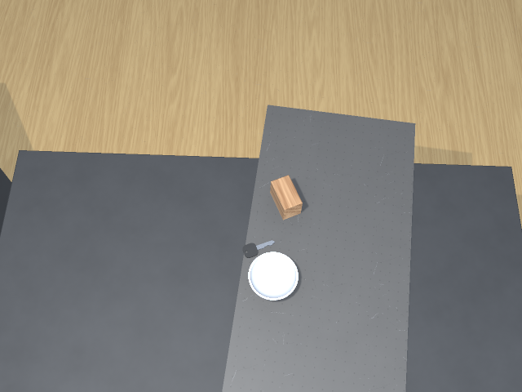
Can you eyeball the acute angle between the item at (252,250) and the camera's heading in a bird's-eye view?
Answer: 67 degrees
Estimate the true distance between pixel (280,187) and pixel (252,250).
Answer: 11.5 cm
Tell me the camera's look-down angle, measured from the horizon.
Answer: 65 degrees
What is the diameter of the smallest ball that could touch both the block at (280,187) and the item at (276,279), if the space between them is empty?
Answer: 6.8 cm
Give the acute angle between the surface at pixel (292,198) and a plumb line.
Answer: 90 degrees
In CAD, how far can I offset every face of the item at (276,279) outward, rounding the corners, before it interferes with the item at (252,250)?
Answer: 1.6 cm
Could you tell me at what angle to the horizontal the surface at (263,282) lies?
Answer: 3 degrees
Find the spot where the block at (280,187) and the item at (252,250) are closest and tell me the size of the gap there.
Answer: 4.2 cm
